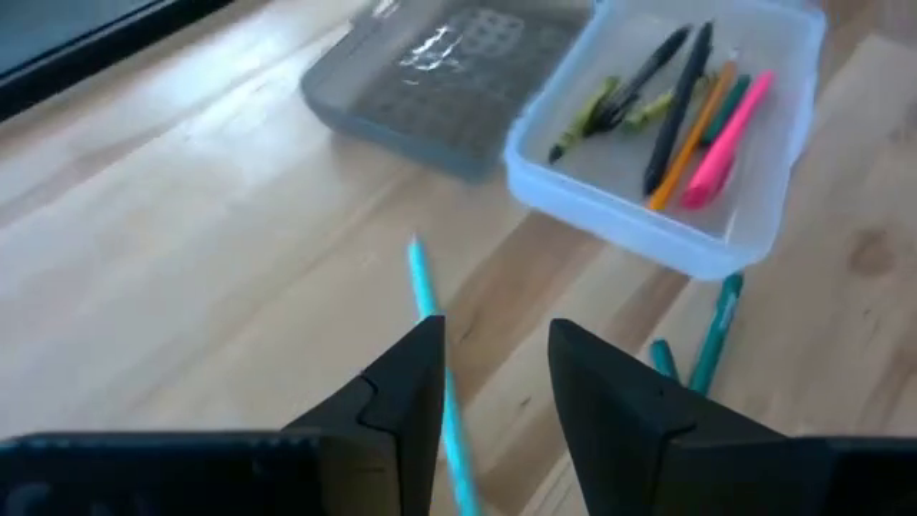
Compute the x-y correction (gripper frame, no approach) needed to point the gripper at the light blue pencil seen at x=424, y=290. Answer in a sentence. The gripper should go 2.9 cm to the left and 3.7 cm down.
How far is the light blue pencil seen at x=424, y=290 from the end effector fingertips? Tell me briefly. The gap is 12.7 cm.
